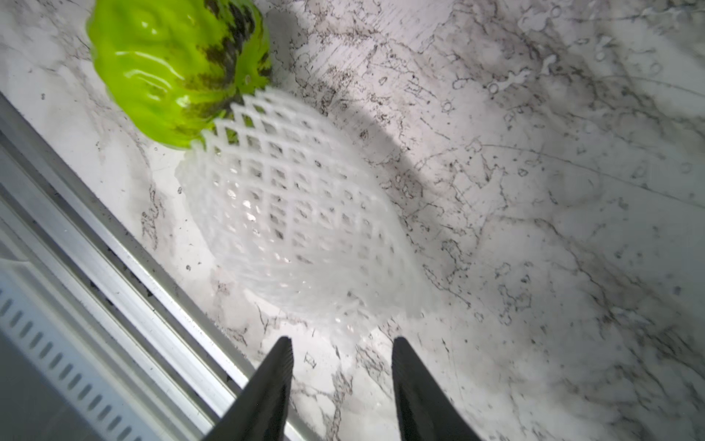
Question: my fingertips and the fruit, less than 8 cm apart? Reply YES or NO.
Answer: NO.

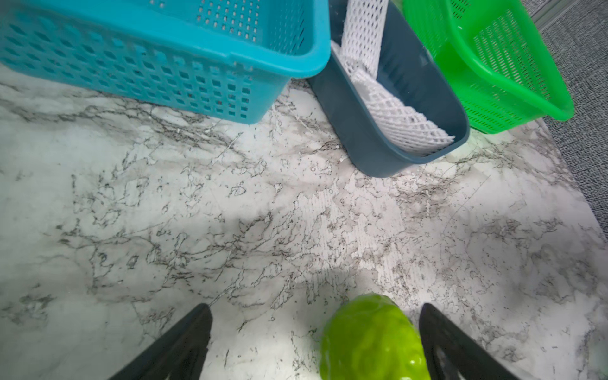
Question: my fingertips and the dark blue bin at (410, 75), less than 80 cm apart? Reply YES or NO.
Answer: YES.

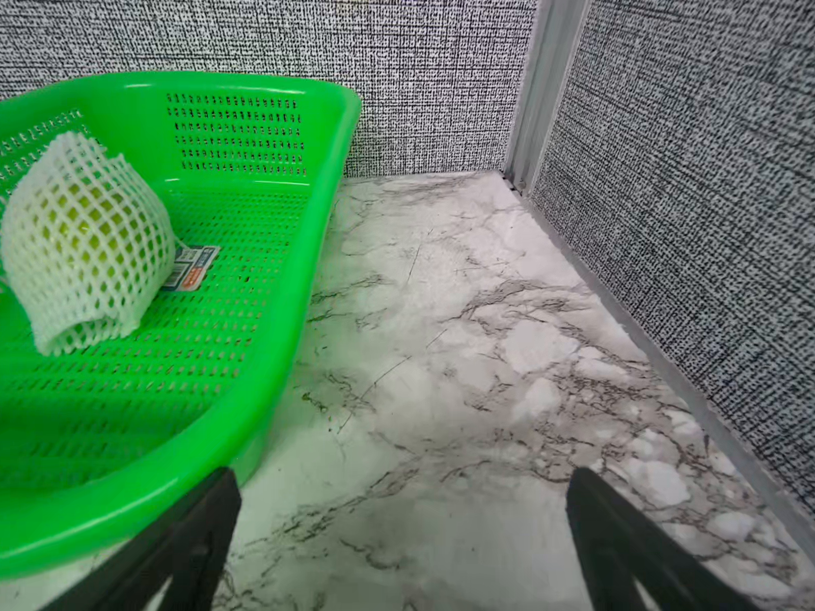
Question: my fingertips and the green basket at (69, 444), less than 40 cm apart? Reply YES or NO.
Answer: YES.

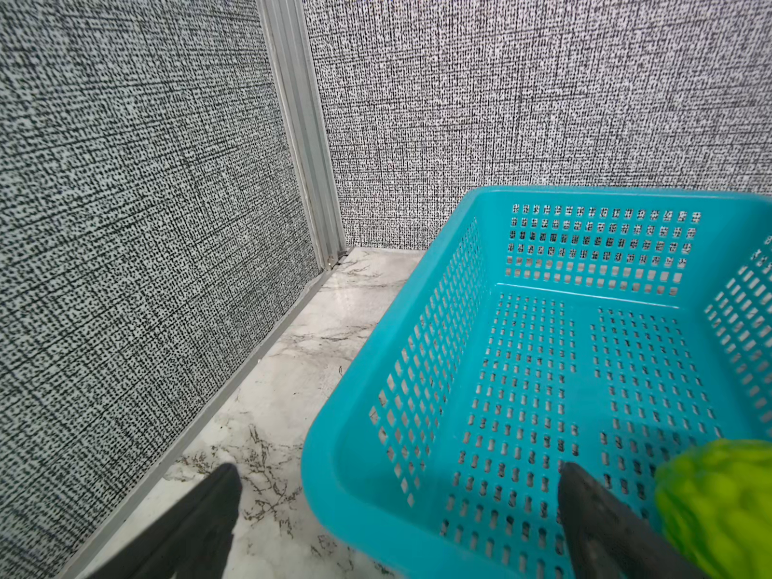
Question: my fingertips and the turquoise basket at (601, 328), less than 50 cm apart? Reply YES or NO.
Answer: YES.

